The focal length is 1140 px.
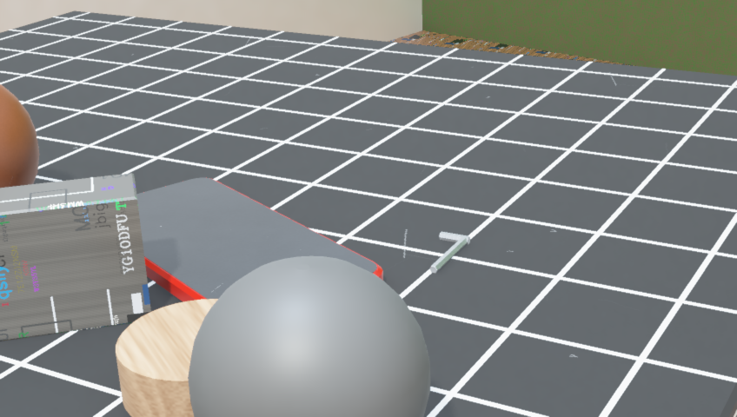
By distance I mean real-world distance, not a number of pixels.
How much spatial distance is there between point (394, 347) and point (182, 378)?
0.267 feet

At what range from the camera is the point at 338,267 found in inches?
12.03

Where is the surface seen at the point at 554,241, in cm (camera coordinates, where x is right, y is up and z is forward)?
(7.8, -1.4, 47.6)

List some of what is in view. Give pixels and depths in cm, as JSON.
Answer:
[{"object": "hex key", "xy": [452, 250], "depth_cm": 46.4}]

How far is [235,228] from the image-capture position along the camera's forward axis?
480 mm

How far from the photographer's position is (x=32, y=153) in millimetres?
494

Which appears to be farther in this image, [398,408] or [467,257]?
[467,257]

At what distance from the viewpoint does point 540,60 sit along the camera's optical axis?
0.744 m

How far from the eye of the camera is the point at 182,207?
0.506 m

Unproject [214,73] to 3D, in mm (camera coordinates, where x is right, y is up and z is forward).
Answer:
(-101, 88, 745)

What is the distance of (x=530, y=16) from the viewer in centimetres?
437.3

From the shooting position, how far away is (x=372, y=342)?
0.290 metres

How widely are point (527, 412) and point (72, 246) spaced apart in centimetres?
17.0

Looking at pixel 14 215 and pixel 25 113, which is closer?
pixel 14 215

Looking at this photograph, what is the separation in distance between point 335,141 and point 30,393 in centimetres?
26.7

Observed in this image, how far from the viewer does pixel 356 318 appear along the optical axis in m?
0.291

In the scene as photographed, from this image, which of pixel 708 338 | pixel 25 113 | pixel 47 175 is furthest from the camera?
pixel 47 175

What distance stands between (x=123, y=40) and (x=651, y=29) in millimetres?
3451
